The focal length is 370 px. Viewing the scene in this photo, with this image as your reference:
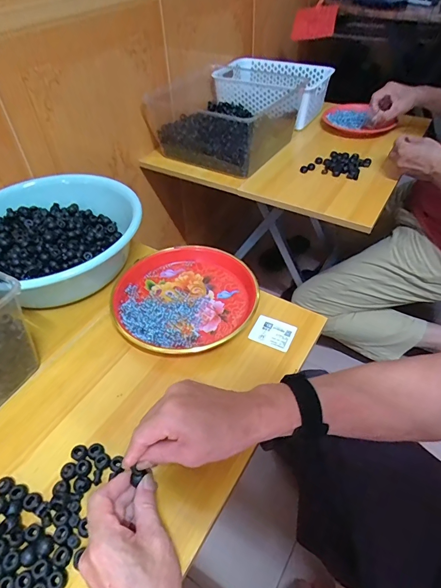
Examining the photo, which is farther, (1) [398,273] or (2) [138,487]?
(1) [398,273]

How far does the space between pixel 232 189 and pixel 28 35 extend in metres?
0.433

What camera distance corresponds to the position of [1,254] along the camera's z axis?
577mm

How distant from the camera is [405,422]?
35.9 cm

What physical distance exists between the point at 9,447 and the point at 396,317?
0.824m

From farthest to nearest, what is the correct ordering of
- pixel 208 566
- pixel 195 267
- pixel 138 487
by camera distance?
pixel 208 566
pixel 195 267
pixel 138 487

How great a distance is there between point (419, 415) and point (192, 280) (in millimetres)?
373

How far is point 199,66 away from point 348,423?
2.893 ft

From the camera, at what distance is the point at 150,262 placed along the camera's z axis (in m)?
0.623

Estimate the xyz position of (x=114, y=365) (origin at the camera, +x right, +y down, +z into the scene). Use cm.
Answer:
(-14.3, 9.7, 50.2)

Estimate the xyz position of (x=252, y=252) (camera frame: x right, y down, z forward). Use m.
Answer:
(0.102, -0.135, 1.209)

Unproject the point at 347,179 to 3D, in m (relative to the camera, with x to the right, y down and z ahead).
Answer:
(0.274, -0.248, 0.804)

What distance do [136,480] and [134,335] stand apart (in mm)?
196

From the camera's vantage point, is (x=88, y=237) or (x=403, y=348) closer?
(x=88, y=237)

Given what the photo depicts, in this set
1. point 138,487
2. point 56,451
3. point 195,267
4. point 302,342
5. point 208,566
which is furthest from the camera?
point 208,566

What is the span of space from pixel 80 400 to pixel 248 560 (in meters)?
0.526

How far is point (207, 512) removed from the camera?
0.390 meters

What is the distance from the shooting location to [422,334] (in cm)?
88.9

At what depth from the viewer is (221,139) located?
2.835 ft

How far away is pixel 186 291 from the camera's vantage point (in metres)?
0.591

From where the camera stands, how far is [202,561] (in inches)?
29.00

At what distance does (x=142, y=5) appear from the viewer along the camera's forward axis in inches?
26.87

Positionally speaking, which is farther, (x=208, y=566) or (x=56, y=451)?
(x=208, y=566)
